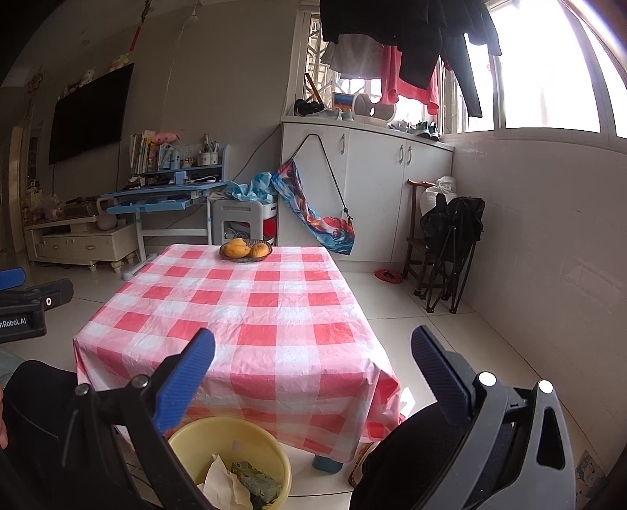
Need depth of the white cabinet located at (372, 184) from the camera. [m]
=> 1.437
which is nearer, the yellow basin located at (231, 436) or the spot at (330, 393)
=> spot at (330, 393)
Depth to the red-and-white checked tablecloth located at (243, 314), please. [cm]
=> 38.6
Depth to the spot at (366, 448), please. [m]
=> 0.377
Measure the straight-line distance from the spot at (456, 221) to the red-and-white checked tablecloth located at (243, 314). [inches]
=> 42.1
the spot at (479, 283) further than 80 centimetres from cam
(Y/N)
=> Y.
